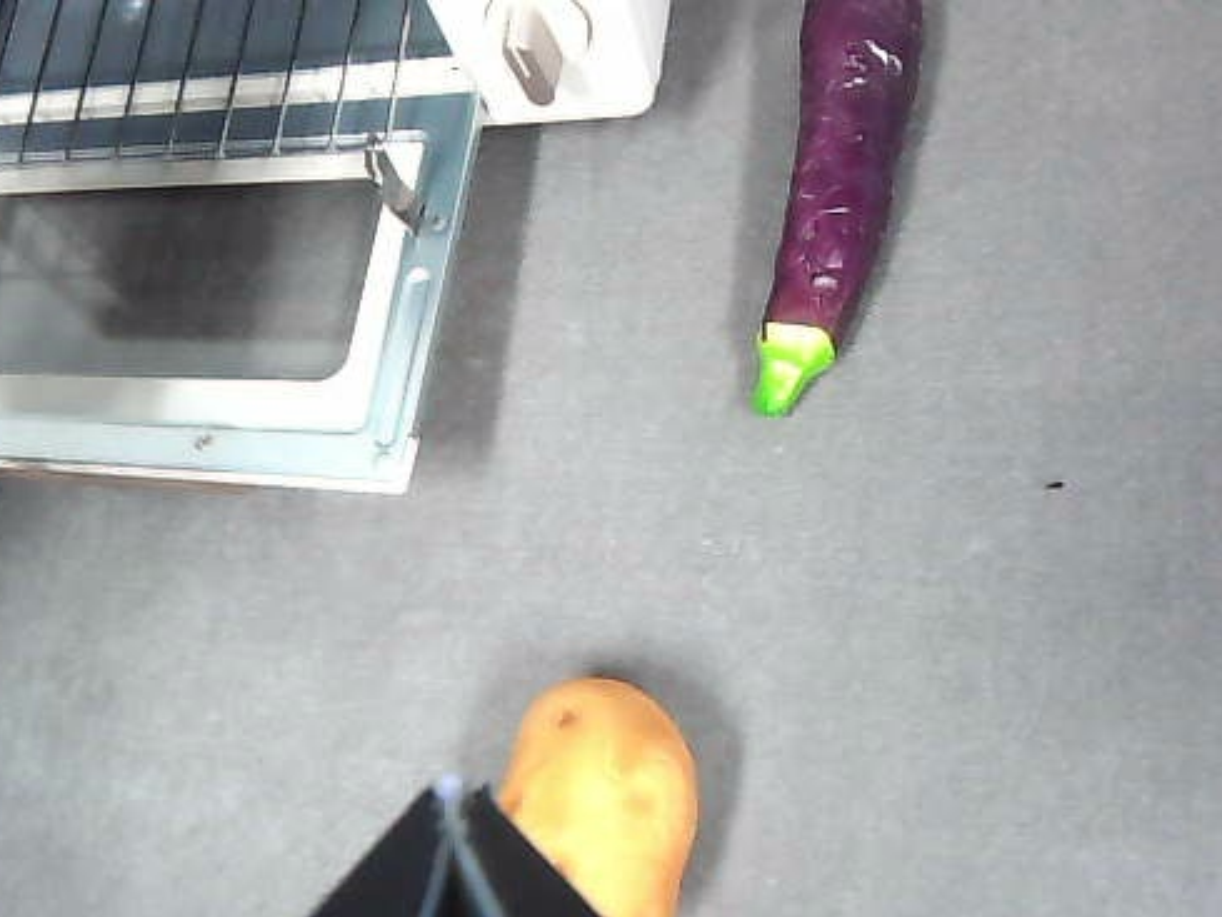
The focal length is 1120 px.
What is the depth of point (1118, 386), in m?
0.379
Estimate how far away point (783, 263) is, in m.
0.397
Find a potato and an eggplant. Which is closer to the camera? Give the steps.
Potato: at (606, 800), depth ≈ 34.5 cm
Eggplant: at (838, 188), depth ≈ 38.9 cm
Compare the depths: 34.5 < 38.9
Closer: potato
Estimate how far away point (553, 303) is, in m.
0.454
